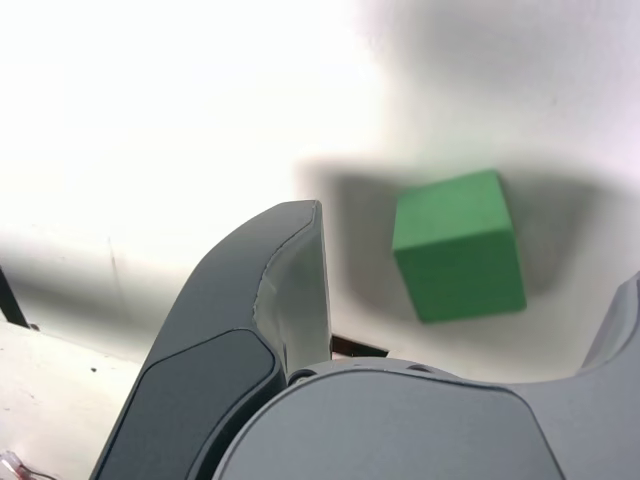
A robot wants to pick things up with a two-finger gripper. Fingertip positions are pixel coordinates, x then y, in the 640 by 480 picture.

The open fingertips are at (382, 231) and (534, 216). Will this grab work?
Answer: Yes

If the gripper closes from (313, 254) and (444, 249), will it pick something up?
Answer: No

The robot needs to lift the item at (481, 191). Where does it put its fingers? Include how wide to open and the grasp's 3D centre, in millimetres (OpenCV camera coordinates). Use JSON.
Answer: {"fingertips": [[383, 246], [539, 216]], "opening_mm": 63, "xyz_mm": [58, -4, 162]}

